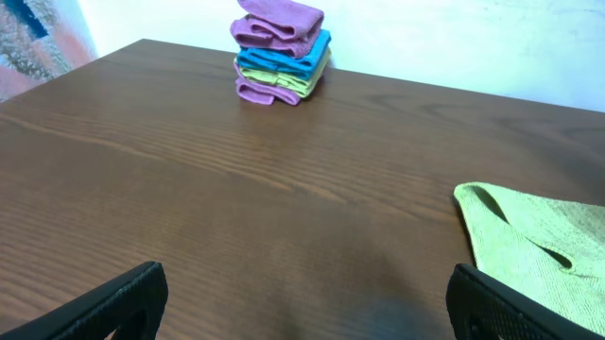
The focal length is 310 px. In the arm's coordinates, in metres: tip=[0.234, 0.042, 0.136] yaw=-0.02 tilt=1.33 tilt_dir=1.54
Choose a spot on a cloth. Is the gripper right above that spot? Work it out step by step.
Cloth: pixel (536, 234)
Going straight down, the gripper lands: below the picture
Offset right in the picture ≈ 0.243 m
Offset up in the picture ≈ 0.145 m
Picture right, in the arm's axes = (cos(yaw), sin(yaw)) = (cos(-0.02), sin(-0.02)) = (1.000, -0.020)
Picture up, in the arm's axes = (-sin(yaw), cos(yaw)) = (0.020, 1.000)
Move = offset right × picture right + offset up × picture up = 0.243 × (1.000, -0.020) + 0.145 × (0.020, 1.000) = (0.246, 0.140) m
Goal = tip + move = (0.234, 0.042) + (0.246, 0.140) = (0.480, 0.182) m
Length of the move = √(0.246² + 0.140²) = 0.283 m
Lined up (within 0.02 m)? 0.283 ≥ 0.02, so no
